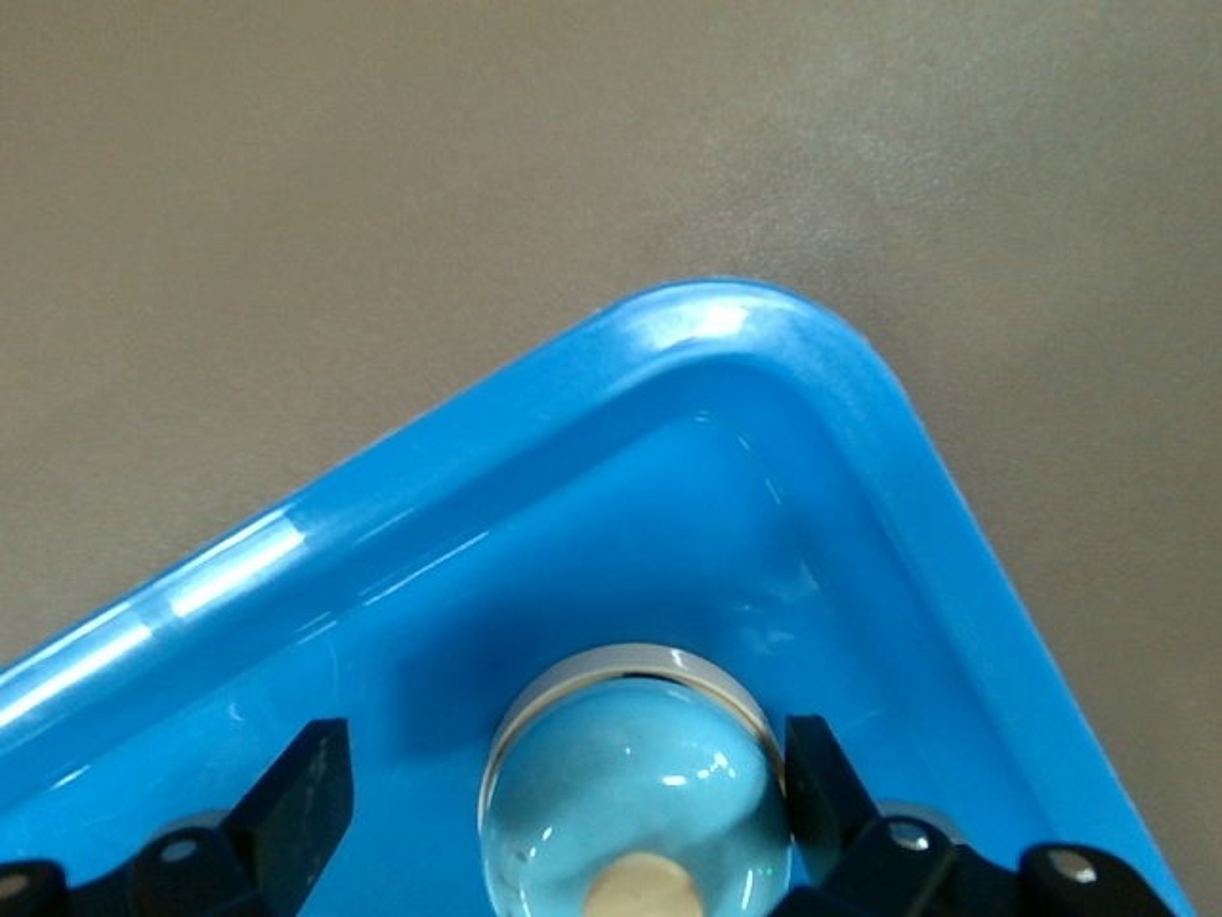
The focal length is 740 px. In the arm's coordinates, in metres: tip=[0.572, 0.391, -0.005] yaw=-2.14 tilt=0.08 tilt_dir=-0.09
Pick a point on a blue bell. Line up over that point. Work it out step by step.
Blue bell: at (640, 793)
Spot straight below the gripper: (566, 730)
Offset right in the picture ≈ 0.016 m
Offset up in the picture ≈ 0.006 m (measured in the arm's xy plane; from this camera angle, the point appears below the landing spot)
Picture right, in the arm's axes = (cos(yaw), sin(yaw)) = (cos(-2.14), sin(-2.14)) = (-0.539, -0.842)
Picture up, in the arm's axes = (-sin(yaw), cos(yaw)) = (0.842, -0.539)
Move = offset right × picture right + offset up × picture up = 0.016 × (-0.539, -0.842) + 0.006 × (0.842, -0.539) = (-0.004, -0.017) m
New position = tip + move = (0.572, 0.391) + (-0.004, -0.017) = (0.568, 0.374) m
Length of the move = √((-0.004)² + (-0.017)²) = 0.017 m
Lined up before moving (within 0.02 m)? 0.017 < 0.02, so yes
